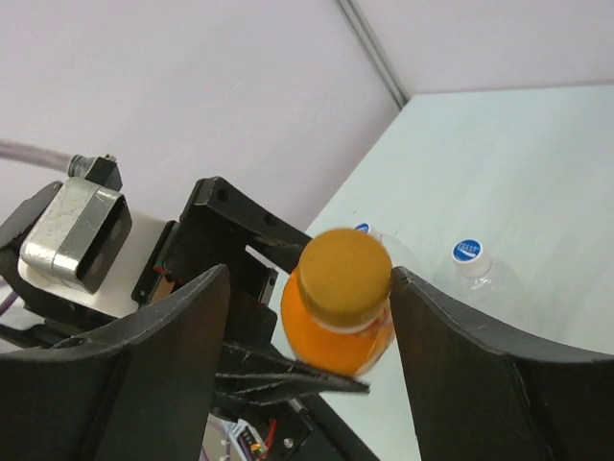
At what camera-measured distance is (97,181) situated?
0.165m

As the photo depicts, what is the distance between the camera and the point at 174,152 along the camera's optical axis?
749 millimetres

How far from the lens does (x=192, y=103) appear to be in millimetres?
742

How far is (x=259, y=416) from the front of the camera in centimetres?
60.2

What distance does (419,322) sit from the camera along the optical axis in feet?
0.356

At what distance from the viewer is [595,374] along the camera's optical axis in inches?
1.71

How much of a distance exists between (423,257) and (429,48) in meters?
0.486

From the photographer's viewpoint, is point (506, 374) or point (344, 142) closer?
point (506, 374)

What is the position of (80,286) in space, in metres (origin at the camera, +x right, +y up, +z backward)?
(-0.100, -0.023, -0.161)

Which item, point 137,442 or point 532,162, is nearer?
point 137,442

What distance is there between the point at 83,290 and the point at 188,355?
0.316 feet

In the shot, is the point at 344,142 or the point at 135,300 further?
the point at 344,142

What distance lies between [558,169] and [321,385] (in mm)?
571

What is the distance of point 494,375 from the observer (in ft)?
0.211

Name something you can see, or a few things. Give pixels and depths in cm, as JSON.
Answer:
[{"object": "cap", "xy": [343, 264], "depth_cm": 14.8}]

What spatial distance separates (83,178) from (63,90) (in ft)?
1.983

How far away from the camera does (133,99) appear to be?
68.6 centimetres

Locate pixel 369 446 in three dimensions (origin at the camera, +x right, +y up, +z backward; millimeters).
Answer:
(79, -288, -503)
